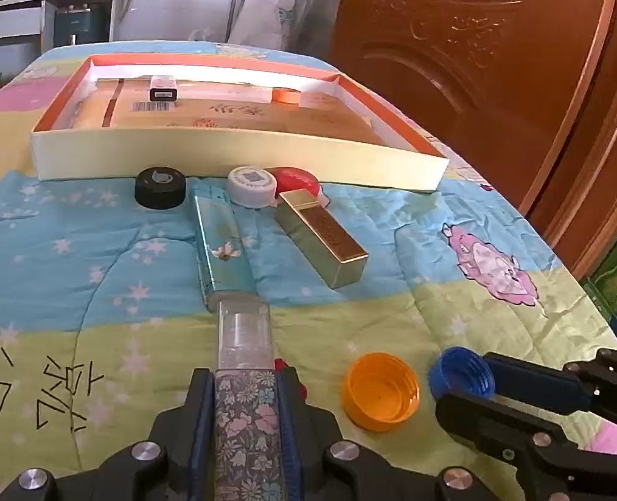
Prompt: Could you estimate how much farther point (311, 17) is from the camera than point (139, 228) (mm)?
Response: 1367 mm

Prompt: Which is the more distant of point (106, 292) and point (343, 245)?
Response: point (343, 245)

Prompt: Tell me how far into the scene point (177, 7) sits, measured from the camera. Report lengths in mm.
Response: 1659 mm

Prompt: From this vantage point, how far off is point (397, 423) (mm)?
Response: 124 mm

